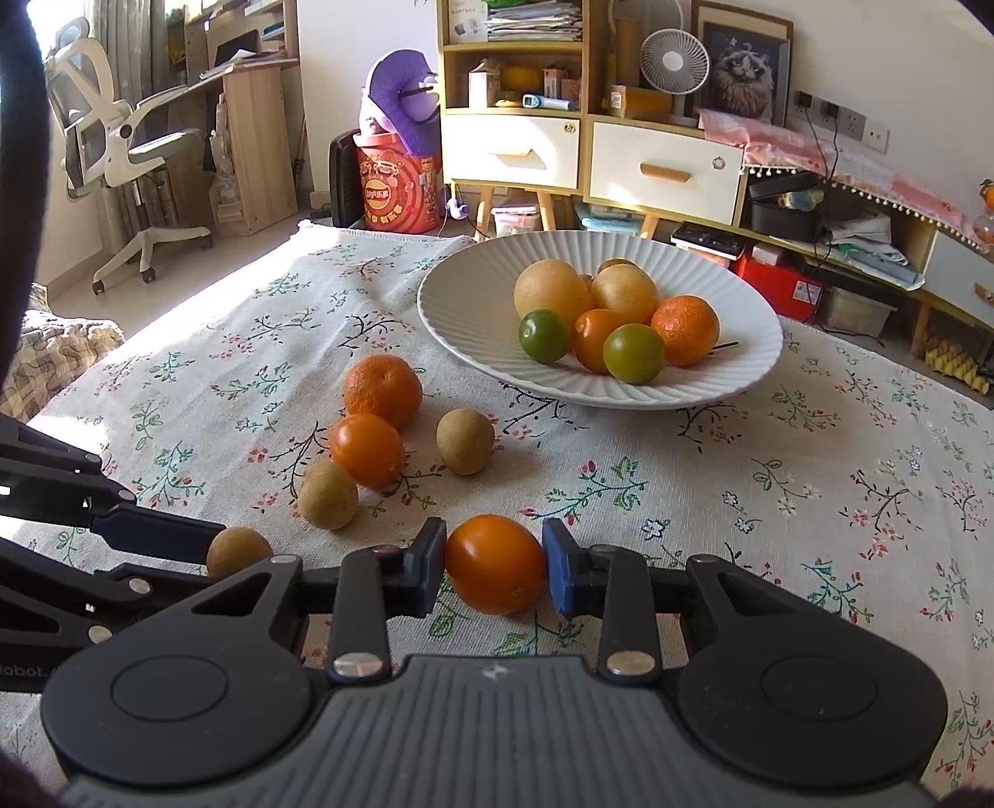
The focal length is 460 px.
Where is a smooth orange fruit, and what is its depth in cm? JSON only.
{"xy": [496, 563], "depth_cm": 13.1}
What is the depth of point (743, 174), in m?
0.820
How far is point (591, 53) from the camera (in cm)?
78.9
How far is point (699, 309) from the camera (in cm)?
21.1
